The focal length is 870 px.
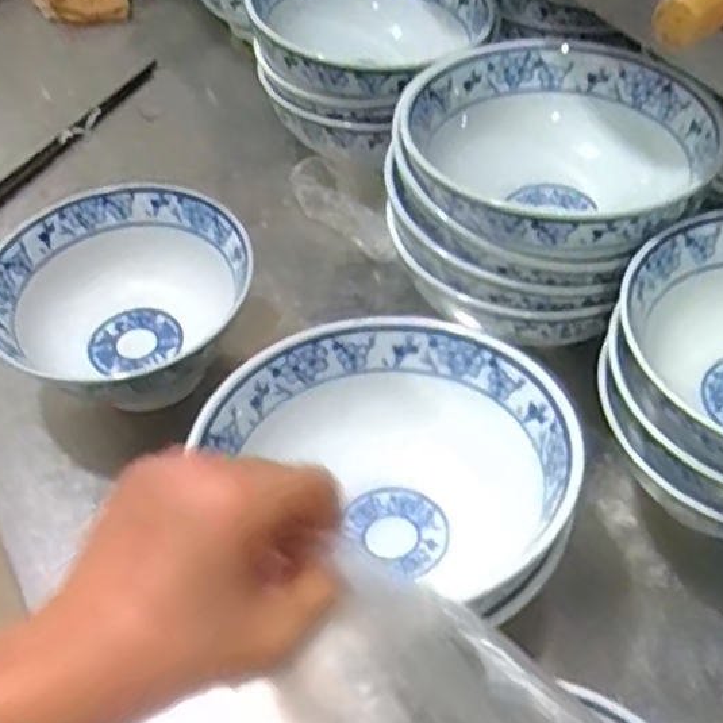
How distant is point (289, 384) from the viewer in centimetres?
55.5

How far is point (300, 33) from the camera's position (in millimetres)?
775

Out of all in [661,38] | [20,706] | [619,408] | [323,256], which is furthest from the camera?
[323,256]

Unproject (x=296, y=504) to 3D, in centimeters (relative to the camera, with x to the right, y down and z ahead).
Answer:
(-2.2, 4.8, 29.6)

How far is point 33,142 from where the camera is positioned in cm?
87.1

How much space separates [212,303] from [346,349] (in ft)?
0.656

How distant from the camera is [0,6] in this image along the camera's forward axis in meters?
1.064

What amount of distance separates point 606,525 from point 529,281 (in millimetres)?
173

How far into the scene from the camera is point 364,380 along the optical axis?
572 mm

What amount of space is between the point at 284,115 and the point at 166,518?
554 mm

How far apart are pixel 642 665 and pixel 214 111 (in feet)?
2.500

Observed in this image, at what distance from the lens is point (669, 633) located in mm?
551

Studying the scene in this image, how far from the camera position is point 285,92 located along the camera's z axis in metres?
0.724

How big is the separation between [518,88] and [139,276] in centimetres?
32.9

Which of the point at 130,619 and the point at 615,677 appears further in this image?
the point at 615,677

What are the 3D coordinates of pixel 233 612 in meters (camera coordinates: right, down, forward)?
(-0.041, 0.080, 0.280)

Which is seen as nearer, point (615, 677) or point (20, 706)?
point (20, 706)

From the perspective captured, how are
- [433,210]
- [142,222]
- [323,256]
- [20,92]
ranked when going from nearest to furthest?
1. [433,210]
2. [142,222]
3. [323,256]
4. [20,92]

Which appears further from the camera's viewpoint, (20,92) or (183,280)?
(20,92)

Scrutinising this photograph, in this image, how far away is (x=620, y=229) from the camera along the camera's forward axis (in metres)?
0.521

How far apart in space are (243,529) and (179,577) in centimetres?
2.5

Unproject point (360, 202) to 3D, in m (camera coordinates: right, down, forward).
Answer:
(-0.001, -0.143, 0.781)

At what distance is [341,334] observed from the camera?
1.837ft
